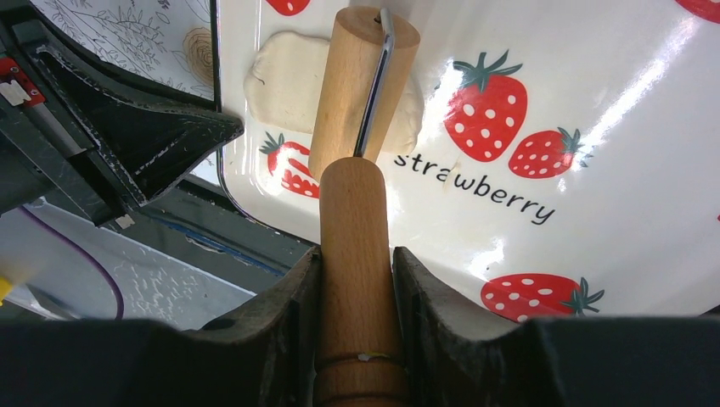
Operator: Checking: how far is the strawberry tray @ (x=645, y=195) from the dough @ (x=284, y=71), in cm? Number only.
Robot: 22.4
Operator: I'm trying to tell which is farther from the camera, the wooden roller @ (x=361, y=86) or the strawberry tray @ (x=645, y=195).
Robot: strawberry tray
Operator: Tell me the distance between the spot at (x=323, y=92) and the wooden roller @ (x=361, y=86). In cm, please. Number only.
Robot: 2.5
Operator: From the camera, how far is the dough @ (x=284, y=71), in cm? Number only.
Robot: 22.1
Operator: What distance separates the spot at (x=252, y=89) from the spot at (x=279, y=305), in cm? Number only.
Robot: 18.5
Operator: Depth order question: does the spot at (x=118, y=356) come after the spot at (x=249, y=235) going away from the camera?
Robot: no
Operator: Estimate how far the spot at (x=19, y=224) lies from the spot at (x=118, y=356) in the physical scene. In cm, please. Number only.
Robot: 62.2
Operator: Give me the depth of the spot at (x=323, y=92). In cm, please. Number only.
Robot: 18.6
